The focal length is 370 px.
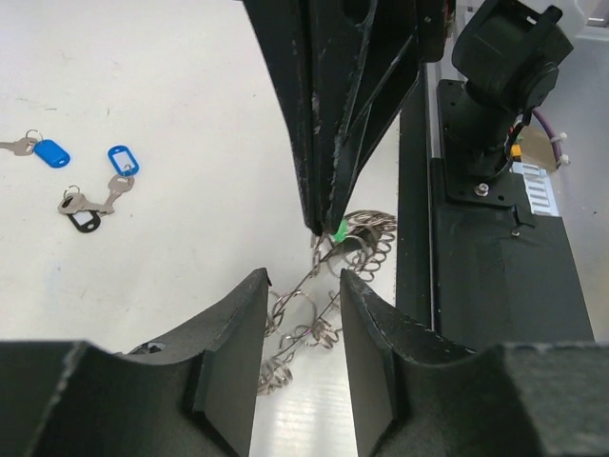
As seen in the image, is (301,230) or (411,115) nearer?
(301,230)

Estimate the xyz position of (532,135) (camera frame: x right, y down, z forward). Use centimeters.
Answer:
(27.2, -11.9, 44.5)

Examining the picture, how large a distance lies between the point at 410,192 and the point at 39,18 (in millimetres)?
578

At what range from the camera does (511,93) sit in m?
0.328

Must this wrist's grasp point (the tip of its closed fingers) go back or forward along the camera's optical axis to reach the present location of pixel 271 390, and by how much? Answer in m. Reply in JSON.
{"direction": "forward", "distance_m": 0.135}

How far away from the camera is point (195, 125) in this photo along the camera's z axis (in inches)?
16.97

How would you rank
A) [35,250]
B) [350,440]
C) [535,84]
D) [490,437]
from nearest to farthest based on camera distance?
[490,437], [350,440], [535,84], [35,250]

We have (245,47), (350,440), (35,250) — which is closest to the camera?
(350,440)

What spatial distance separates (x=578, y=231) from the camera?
0.372 meters

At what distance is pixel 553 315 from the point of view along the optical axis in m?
0.321

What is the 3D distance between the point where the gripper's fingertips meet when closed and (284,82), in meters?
0.072

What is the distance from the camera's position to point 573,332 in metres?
0.314

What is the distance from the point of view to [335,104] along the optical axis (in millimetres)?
121

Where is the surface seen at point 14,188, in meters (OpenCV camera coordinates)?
(-0.295, -0.046, 0.373)

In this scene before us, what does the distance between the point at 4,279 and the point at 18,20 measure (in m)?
0.426

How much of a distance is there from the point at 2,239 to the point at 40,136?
134 millimetres

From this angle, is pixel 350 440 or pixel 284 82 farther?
pixel 350 440

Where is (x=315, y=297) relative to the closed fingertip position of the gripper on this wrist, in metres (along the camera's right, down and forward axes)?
(0.009, 0.038, 0.176)

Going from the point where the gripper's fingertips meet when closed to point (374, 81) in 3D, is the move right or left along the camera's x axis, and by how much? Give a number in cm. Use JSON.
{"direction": "right", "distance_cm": 2.7}

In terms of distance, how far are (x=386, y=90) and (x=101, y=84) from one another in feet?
1.447

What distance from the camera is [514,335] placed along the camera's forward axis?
311 millimetres

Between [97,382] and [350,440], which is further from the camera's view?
[350,440]

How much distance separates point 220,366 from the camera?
7.2cm

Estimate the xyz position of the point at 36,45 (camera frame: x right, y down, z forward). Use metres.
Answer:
(-0.365, -0.255, 0.499)

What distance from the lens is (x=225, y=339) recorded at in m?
0.081

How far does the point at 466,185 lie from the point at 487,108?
78 mm

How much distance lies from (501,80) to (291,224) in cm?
22.5
